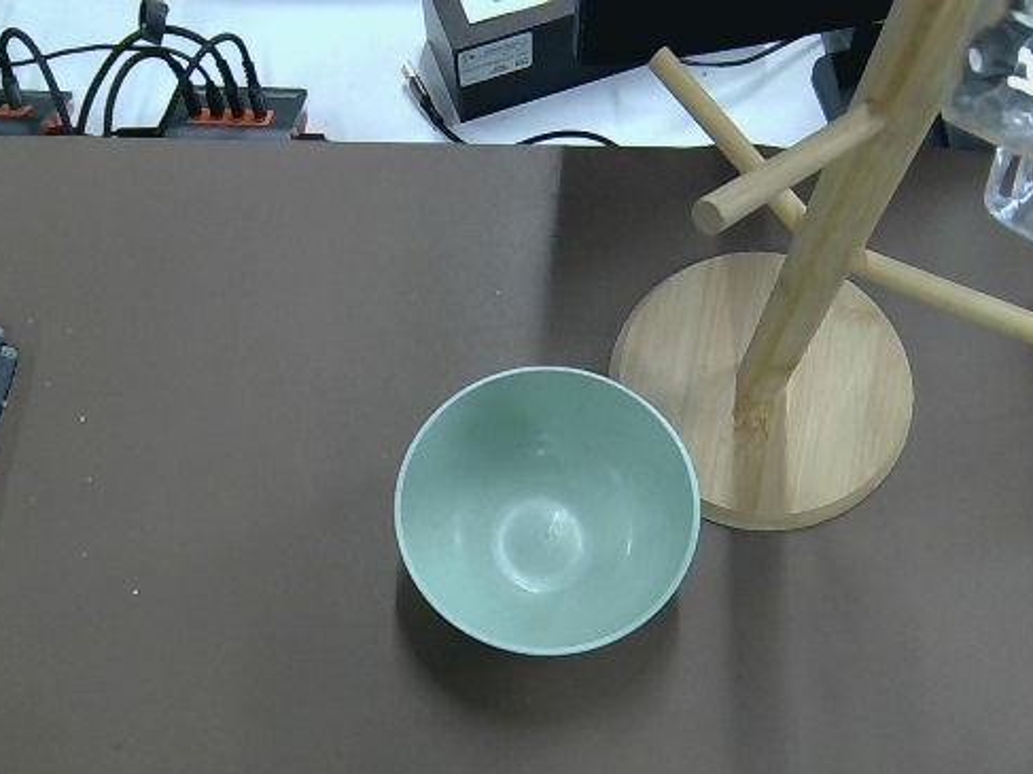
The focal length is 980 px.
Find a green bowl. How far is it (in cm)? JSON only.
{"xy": [548, 509], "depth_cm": 48.0}
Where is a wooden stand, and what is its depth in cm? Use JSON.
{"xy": [764, 355], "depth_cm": 44.5}
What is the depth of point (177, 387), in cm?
52.4
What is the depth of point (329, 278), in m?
0.540
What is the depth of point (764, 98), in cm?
68.4
